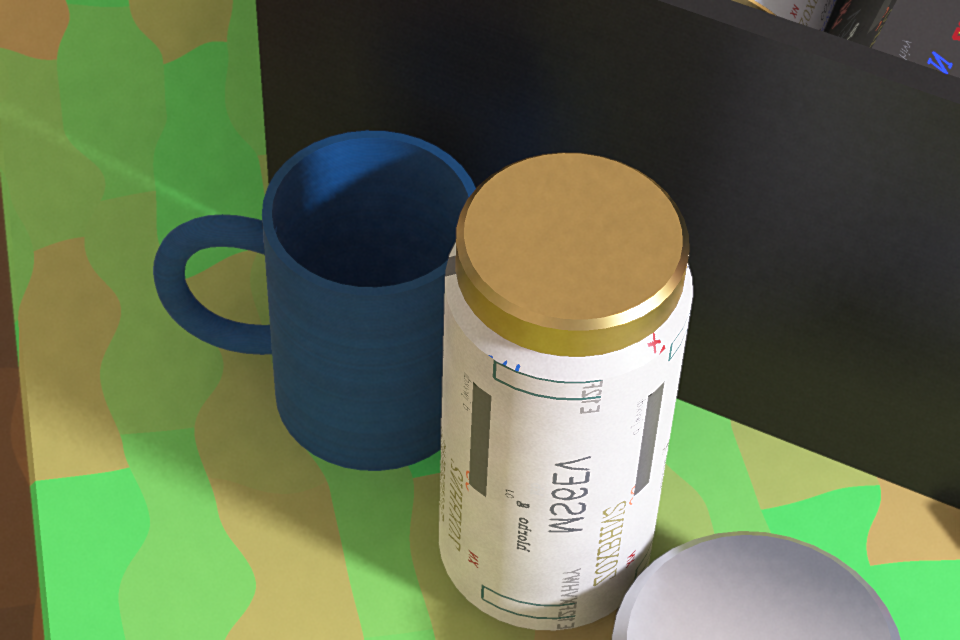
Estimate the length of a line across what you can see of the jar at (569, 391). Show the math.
Real size ≈ 6.4 cm
Opposite edges: (442, 388), (675, 394)
Size in pixels = √((675 − 442)² + (394 − 388)²) = 233 px
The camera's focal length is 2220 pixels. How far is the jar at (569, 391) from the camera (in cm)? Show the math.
Distance from the camera = focal length × real size ÷ size in pixels = 2220 × 6.4 ÷ 233 = 61.0 cm
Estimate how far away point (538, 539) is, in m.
0.636
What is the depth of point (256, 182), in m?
0.792
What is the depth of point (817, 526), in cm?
70.8
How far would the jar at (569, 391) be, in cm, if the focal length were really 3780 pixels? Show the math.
Distance from the camera = focal length × real size ÷ size in pixels = 3780 × 6.4 ÷ 233 = 103.8 cm
